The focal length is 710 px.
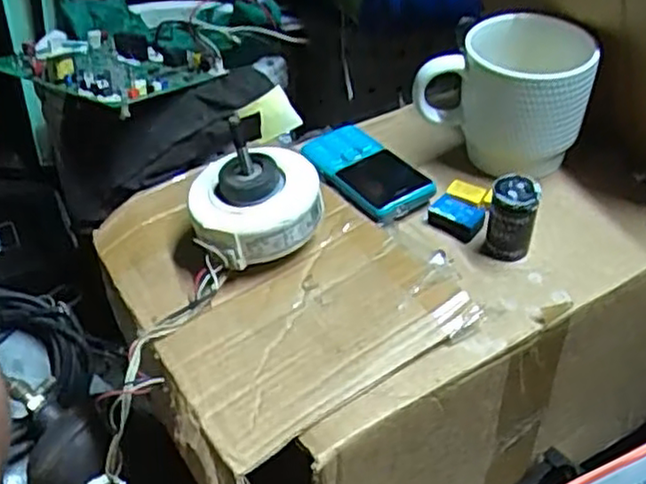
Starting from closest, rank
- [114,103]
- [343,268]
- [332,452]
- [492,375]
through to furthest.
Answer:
[332,452] < [492,375] < [343,268] < [114,103]

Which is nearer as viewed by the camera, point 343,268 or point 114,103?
point 343,268

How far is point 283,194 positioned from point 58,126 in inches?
15.68

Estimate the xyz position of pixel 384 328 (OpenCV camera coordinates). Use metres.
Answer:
(0.037, 0.051, 0.423)

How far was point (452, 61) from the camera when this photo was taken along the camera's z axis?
0.50 m

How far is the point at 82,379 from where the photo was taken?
70.4 centimetres

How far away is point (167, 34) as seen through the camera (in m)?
0.83

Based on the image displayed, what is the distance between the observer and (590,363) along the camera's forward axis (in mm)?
493

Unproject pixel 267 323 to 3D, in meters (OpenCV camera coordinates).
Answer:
(-0.035, 0.052, 0.449)

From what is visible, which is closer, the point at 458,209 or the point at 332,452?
the point at 332,452

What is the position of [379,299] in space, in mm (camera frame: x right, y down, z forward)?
(35, 36, 442)

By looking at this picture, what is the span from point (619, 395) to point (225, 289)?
0.31 m

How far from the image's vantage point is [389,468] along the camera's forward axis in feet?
1.38

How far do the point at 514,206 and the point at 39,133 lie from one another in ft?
2.70

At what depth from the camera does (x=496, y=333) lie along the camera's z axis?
16.77 inches

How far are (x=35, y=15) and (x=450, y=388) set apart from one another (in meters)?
0.91

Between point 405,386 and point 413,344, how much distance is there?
0.03 meters

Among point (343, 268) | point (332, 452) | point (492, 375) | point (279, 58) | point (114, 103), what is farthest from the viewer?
point (279, 58)

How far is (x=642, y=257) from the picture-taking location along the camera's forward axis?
0.48m

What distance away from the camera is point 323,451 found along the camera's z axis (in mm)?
369

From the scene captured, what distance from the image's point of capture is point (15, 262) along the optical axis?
835mm

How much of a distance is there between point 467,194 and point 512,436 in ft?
0.58
